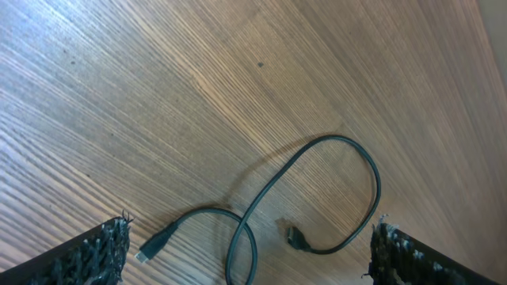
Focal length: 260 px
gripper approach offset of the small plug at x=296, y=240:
17 centimeters.
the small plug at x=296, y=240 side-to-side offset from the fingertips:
Right 5 centimeters.
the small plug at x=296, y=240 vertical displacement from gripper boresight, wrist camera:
Down 18 centimeters.
